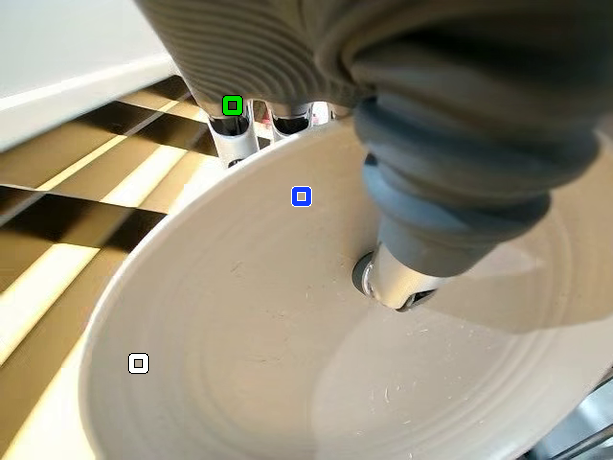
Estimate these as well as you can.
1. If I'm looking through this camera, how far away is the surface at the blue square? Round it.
10 cm.
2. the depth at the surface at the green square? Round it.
10 cm.
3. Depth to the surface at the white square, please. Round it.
11 cm.
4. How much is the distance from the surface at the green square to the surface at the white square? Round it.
10 cm.
